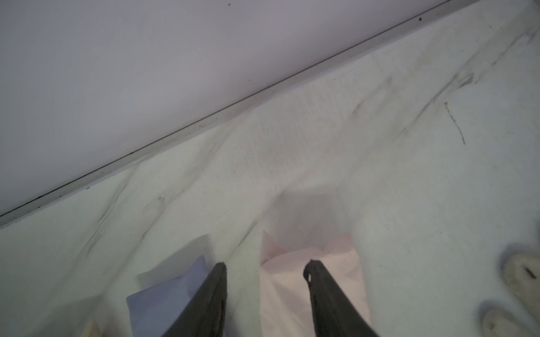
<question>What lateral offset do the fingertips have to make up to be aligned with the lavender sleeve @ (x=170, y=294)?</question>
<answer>Left: 8.3 cm.</answer>
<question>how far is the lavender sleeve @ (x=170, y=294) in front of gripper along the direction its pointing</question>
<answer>3.5 cm.</answer>
